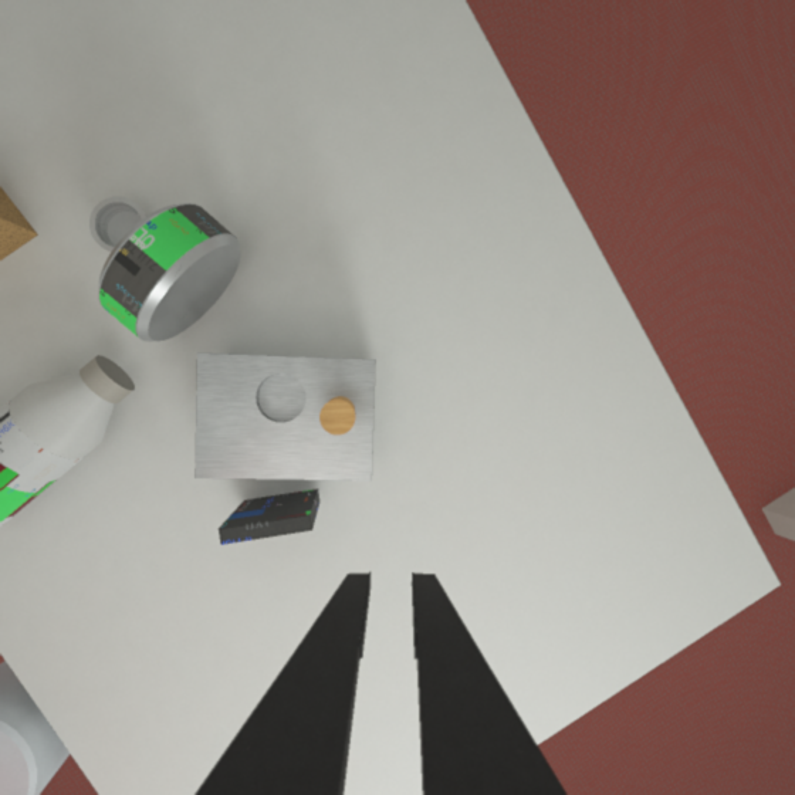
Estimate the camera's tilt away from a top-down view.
6 degrees.

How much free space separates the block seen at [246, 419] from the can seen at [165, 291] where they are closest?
1.1 inches.

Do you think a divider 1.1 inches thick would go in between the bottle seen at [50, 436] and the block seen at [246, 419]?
Yes.

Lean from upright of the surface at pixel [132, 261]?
82 degrees.

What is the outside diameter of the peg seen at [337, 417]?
0.7 inches.

